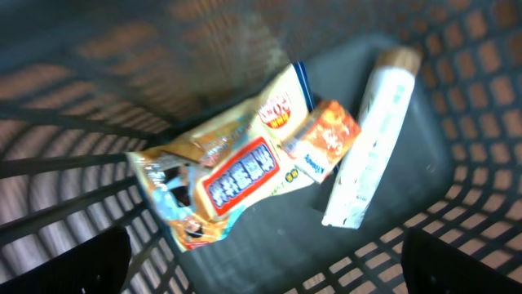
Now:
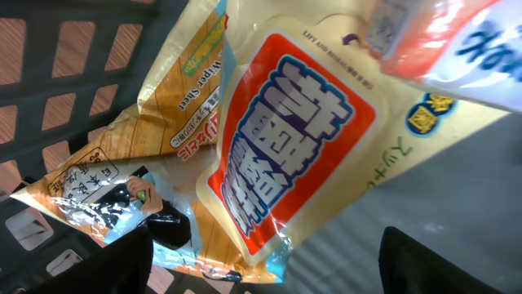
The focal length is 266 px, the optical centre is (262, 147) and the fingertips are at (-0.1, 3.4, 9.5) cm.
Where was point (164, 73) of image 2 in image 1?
[208, 131]
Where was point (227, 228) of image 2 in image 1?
[206, 204]
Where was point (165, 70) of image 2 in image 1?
[209, 130]
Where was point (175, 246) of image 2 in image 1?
[184, 205]
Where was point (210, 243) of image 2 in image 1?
[198, 209]
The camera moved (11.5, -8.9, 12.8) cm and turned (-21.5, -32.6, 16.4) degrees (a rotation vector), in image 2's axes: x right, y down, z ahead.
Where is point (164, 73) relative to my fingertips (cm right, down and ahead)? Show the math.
Match in image 1: (208, 131)
Lens distortion: small
Corrected for the turn = (208, 131) rotated by (21.5, 32.6, -16.4) degrees = (347, 13)
Disparity in x = 347 - 164 = 183 px
Pixels from centre = 347 - 262 = 85 px
Depth = (focal length * move right - pixels from centre * move ahead) / disparity = (266 * 11.5 - 85 * 12.8) / 183 = (3059 - 1088) / 183 = 1971 / 183 = 10.8 cm
Right of the camera = (x - centre x) * depth / focal length = (164 - 262) * 10.8 / 266 = -4.0 cm
Down from the camera = (y - centre y) * depth / focal length = (73 - 147) * 10.8 / 266 = -3.0 cm
From the fingertips = (right, down, depth) - fingertips = (-4.0, -3.0, 10.8) - (-0.1, 3.4, 9.5) = (-3.9, -6.4, 1.3) cm
Between the fingers? no
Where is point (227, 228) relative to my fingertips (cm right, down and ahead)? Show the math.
Match in image 1: (206, 204)
Lens distortion: small
Corrected for the turn = (206, 204) rotated by (21.5, 32.6, -16.4) degrees = (367, 93)
Disparity in x = 367 - 227 = 140 px
Pixels from centre = 367 - 262 = 105 px
Depth = (focal length * move right - pixels from centre * move ahead) / disparity = (266 * 11.5 - 105 * 12.8) / 140 = (3059 - 1344) / 140 = 1715 / 140 = 12.2 cm
Right of the camera = (x - centre x) * depth / focal length = (227 - 262) * 12.2 / 266 = -1.6 cm
Down from the camera = (y - centre y) * depth / focal length = (228 - 147) * 12.2 / 266 = 3.7 cm
From the fingertips = (right, down, depth) - fingertips = (-1.6, 3.7, 12.2) - (-0.1, 3.4, 9.5) = (-1.5, 0.3, 2.7) cm
Between the fingers? no
